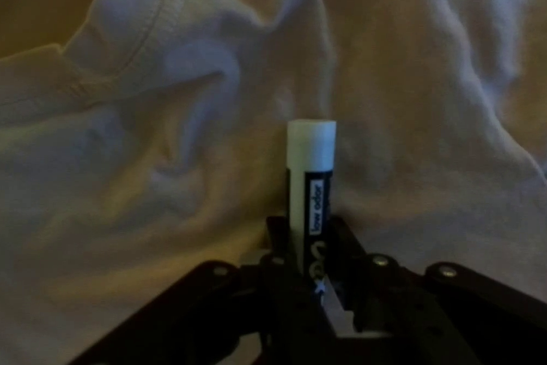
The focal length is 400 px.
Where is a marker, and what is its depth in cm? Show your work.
Location: (310, 132)
Opposite edges: (287, 205), (329, 208)
Size in the image = sqrt((329 - 287)^2 + (208 - 205)^2) = 42 px
Actual size ≈ 1.6 cm
Depth = focal length * actual size / size in the image = 400 * 1.6 / 42 = 15.2 cm
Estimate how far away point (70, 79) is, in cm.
15.9
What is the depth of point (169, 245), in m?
0.179
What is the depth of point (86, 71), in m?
0.156
